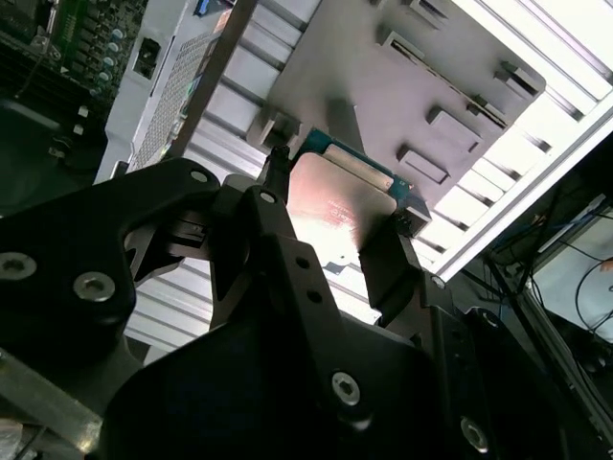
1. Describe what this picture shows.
A black gripper with visible screws is positioned around a shiny metal-topped component, above a grey fixture and a ridged light-coloured surface.
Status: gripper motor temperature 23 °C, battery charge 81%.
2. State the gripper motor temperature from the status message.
23 °C
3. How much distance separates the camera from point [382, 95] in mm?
Point [382, 95] sits about 363 mm away.
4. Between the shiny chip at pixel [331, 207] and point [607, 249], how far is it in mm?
Around 1574 mm.
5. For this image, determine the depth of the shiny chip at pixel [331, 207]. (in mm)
Somewhere near 149 mm.
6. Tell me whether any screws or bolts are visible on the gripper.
Yes, several are visible.
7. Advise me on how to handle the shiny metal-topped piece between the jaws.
Hold it gently by its edges.
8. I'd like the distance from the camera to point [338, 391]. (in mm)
Somewhere near 62 mm.
